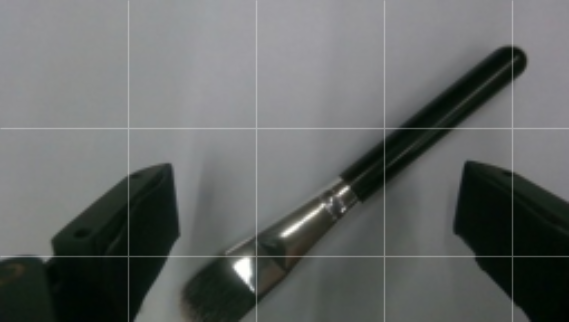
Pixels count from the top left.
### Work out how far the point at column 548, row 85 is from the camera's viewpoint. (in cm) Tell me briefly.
Around 11.7 centimeters.

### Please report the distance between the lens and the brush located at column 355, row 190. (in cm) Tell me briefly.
Approximately 10.6 centimeters.

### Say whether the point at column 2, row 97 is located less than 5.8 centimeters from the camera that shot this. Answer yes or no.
no

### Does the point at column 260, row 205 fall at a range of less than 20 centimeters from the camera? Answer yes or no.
yes

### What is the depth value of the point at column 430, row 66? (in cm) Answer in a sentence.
It's 11.9 centimeters away.

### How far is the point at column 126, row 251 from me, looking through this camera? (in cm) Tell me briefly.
6.7 centimeters.

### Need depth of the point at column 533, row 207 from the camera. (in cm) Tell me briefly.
6.8 centimeters.

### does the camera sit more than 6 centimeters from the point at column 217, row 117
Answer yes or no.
yes

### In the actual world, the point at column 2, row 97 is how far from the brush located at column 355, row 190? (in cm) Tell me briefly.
approx 13.3 centimeters

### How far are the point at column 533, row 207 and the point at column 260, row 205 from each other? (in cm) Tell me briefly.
About 7.7 centimeters, straight-line.

